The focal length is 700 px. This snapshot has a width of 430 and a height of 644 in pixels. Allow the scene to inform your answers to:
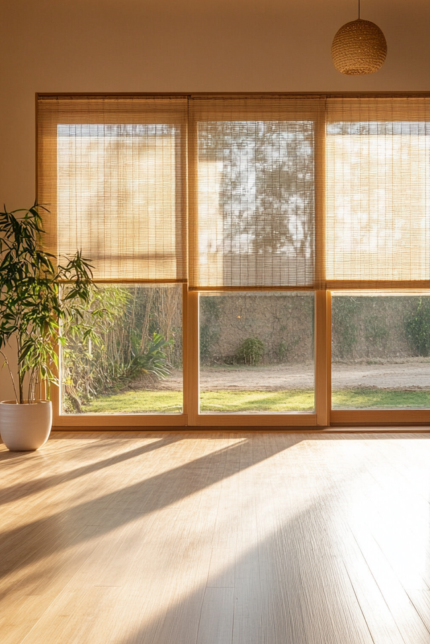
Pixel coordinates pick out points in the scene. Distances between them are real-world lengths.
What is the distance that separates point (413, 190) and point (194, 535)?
3486mm

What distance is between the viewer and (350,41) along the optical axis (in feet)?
15.1

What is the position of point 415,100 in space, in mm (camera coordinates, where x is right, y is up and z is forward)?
(1512, 1678, 5320)

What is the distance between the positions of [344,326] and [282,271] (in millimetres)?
654

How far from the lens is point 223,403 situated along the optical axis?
5.35 m

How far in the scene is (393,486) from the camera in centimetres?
358

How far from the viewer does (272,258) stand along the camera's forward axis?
17.2 ft

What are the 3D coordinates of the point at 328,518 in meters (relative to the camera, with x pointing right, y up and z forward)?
(0.49, -0.84, 3.01)

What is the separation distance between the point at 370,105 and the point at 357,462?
2733 millimetres

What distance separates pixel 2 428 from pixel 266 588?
2.81 metres

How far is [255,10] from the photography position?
17.3ft

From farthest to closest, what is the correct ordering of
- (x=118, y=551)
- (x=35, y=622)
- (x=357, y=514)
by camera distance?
(x=357, y=514) > (x=118, y=551) > (x=35, y=622)

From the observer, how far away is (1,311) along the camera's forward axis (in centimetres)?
473

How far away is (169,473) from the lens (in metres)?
3.91

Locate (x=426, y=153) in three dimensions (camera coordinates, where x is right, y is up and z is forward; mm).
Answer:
(1594, 1270, 5311)

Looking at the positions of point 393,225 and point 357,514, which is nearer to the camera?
point 357,514

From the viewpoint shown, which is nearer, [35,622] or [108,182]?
[35,622]

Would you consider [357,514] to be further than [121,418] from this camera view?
No

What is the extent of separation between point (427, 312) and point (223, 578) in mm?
3632

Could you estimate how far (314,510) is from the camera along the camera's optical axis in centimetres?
314

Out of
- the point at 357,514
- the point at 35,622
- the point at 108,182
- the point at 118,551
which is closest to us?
the point at 35,622

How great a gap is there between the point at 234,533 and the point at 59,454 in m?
1.97

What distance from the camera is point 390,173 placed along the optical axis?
5.28 metres
